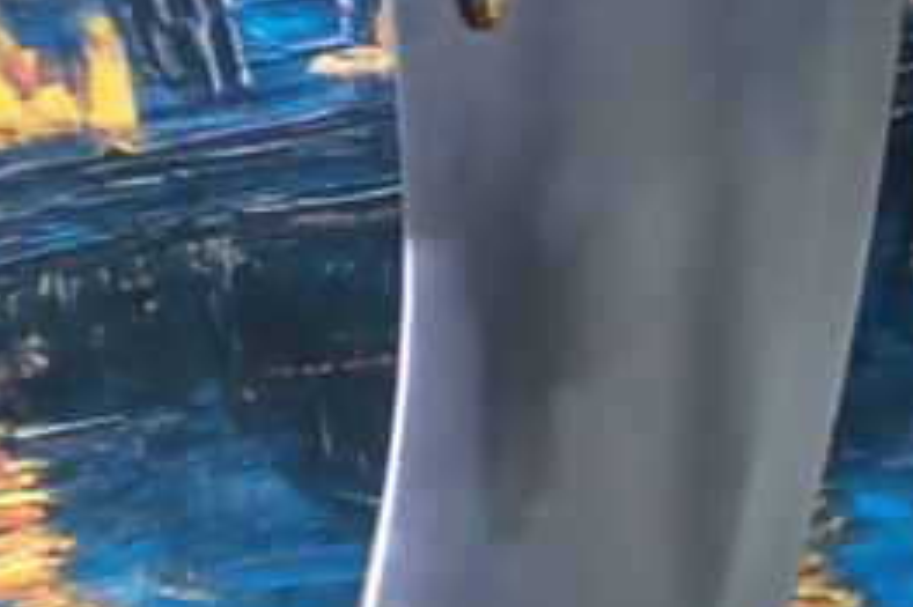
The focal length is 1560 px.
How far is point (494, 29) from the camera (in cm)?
25.8
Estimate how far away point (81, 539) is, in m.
0.29
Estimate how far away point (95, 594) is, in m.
0.30
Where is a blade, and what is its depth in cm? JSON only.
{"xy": [647, 126], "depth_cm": 26.6}
